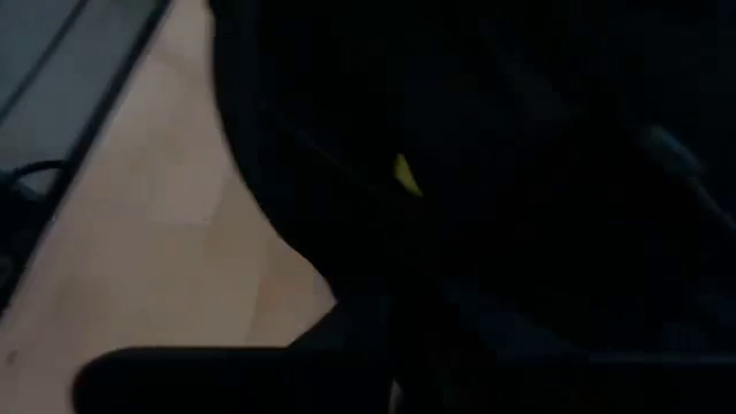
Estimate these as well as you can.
Q1. How far would I have to move to get from the spot at pixel (x=104, y=304) to the spot at pixel (x=51, y=319) in a straight line? (in cm) Number only.
A1. 3.1

Q2. Give me the depth of the spot at pixel (x=67, y=75). (in cm) Number only.
A2. 32.1

Q3. Looking at this photo, what's the depth of the spot at pixel (x=104, y=304)? (in cm) Number only.
A3. 20.7

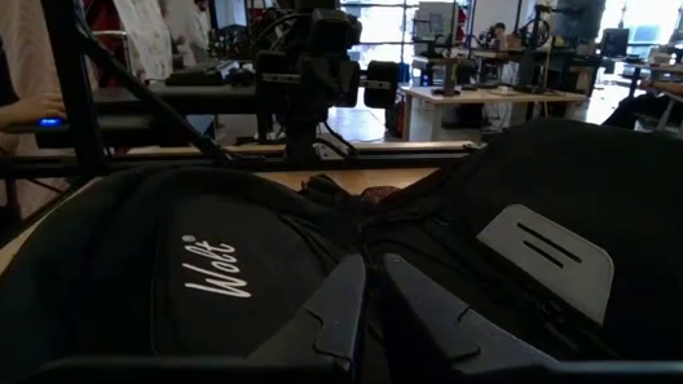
Q4. How far would I have to move to get from the spot at pixel (x=312, y=327) to the spot at pixel (x=628, y=243) in a straight line? (in cm) Number only.
A4. 26.5

Q5. Give me the depth of the spot at pixel (x=322, y=142). (in cm) Number only.
A5. 78.9

Q6. Looking at this photo, what's the depth of the spot at pixel (x=477, y=223)? (in cm) Number only.
A6. 34.7

